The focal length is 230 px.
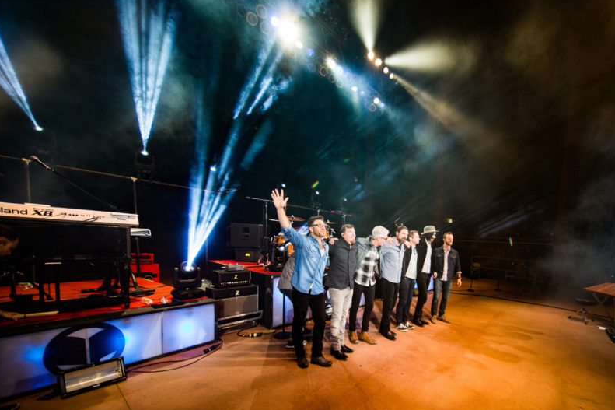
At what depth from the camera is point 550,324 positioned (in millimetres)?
5047

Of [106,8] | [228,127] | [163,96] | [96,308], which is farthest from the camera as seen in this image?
[228,127]

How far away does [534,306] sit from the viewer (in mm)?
6515

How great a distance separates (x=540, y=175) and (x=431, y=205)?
13.7 feet

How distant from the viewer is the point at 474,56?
627 centimetres

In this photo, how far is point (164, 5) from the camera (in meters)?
3.76

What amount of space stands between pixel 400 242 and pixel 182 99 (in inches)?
230

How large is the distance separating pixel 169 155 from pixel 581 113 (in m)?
13.8

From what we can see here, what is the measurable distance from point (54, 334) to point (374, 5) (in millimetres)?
7340

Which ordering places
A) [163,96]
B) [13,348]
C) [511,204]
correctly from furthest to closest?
[511,204], [163,96], [13,348]

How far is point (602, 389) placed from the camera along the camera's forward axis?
2.75 meters

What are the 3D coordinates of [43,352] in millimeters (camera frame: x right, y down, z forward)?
(-2813, 1576, 2439)

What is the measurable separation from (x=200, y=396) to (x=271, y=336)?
1.68 m

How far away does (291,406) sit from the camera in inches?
89.0

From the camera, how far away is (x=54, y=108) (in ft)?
15.1

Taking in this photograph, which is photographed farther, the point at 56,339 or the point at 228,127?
the point at 228,127

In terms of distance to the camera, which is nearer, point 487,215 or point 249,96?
point 249,96

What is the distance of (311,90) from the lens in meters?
6.46

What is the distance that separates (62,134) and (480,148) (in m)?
13.7

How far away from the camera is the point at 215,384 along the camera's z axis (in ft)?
8.51

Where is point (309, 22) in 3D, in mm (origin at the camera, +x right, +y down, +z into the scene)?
(48, -3993, 5026)

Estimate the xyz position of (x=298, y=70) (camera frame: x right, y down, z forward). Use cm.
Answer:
(-24, -341, 581)

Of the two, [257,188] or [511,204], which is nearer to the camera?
[257,188]
